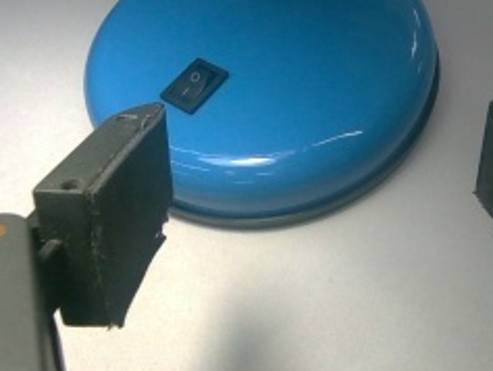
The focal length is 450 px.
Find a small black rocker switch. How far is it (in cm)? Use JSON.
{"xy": [198, 84], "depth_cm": 16.0}
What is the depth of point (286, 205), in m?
0.15
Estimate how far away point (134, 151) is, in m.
0.08
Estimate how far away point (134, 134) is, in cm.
8.5
